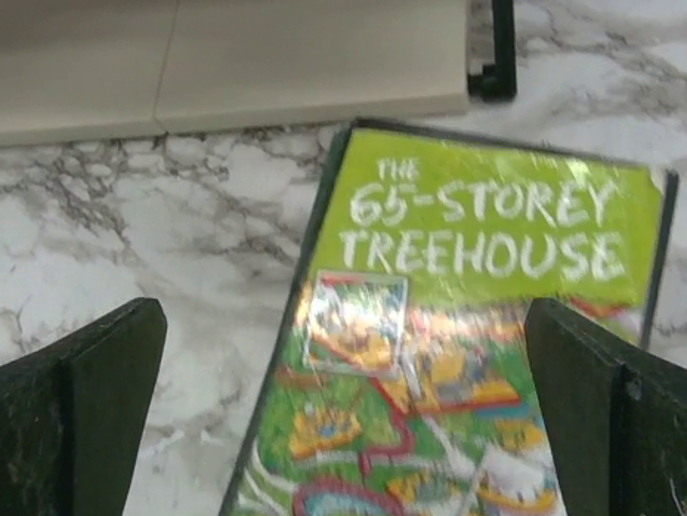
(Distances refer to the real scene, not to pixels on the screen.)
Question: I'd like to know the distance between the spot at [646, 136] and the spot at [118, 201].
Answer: 0.380 metres

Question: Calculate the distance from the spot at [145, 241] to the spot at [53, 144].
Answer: 0.137 metres

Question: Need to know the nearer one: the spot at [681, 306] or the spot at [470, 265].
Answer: the spot at [470, 265]

